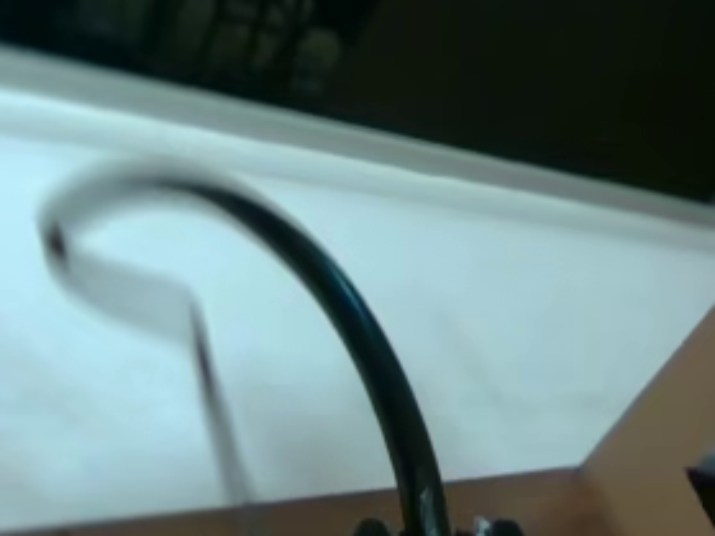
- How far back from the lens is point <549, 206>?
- 71.1cm.
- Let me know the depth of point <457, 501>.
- 93.9cm.
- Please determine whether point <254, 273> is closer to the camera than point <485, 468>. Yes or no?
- Yes.
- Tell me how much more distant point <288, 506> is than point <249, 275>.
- 21.8cm.
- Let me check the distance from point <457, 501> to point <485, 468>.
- 5.5cm.
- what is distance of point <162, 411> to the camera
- 66.5cm.
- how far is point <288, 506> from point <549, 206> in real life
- 38.8cm.
